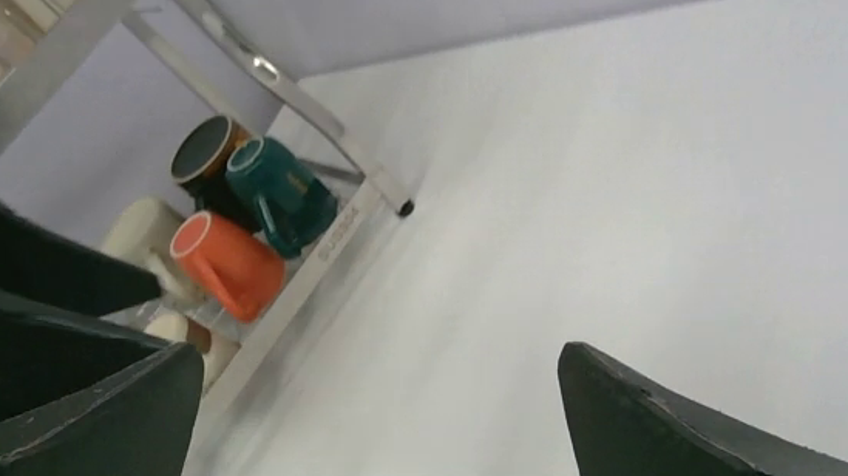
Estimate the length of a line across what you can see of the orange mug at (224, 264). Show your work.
Real size ≈ 7.4 cm
Edges: (204, 288), (250, 235)
Size in pixels = √((250 - 204)² + (288 - 235)²) = 70 px
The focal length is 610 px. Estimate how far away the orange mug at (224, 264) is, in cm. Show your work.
Depth = focal length × real size / size in pixels = 610 × 7.4 / 70 = 64.5 cm
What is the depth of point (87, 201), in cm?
84.3
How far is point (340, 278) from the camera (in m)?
0.69
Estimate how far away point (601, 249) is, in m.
0.52
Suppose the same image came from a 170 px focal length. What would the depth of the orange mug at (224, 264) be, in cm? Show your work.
Depth = focal length × real size / size in pixels = 170 × 7.4 / 70 = 18.0 cm
